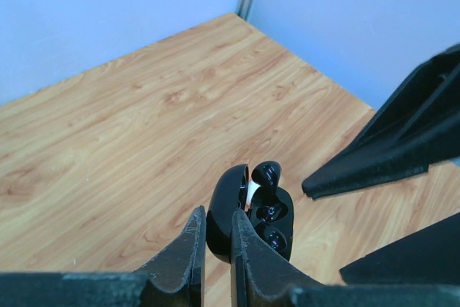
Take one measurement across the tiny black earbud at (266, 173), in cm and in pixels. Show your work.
Real span ≈ 1.4 cm
Edges: (262, 187), (271, 160)
Span in the image = √((271 - 262)² + (187 - 160)²) = 28 px
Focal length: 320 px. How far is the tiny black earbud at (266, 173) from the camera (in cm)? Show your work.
Distance from the camera = focal length × real span / span in the image = 320 × 1.4 / 28 = 16.0 cm
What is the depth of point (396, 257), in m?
0.14
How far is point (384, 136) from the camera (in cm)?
12.8
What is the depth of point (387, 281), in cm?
13.4
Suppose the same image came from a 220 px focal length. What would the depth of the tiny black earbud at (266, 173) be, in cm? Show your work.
Distance from the camera = focal length × real span / span in the image = 220 × 1.4 / 28 = 11.0 cm
